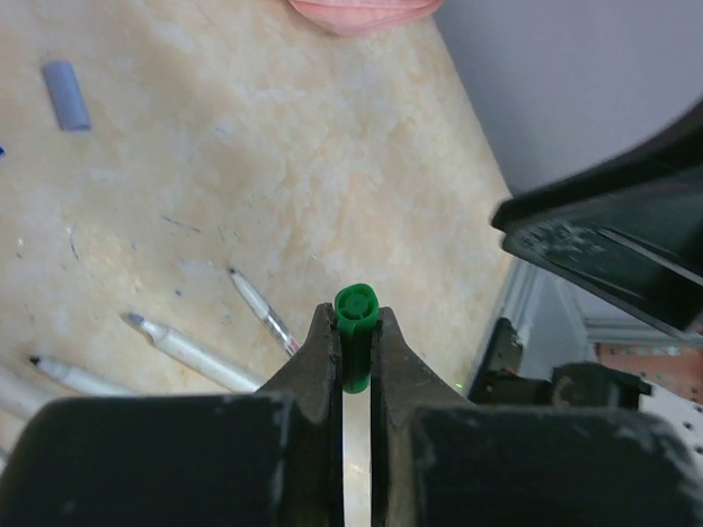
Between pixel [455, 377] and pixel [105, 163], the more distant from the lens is pixel [455, 377].
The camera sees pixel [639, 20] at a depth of 43.7 centimeters.
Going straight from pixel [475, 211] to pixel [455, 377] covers 19.2 centimeters.
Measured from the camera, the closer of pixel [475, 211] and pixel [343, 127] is pixel [343, 127].
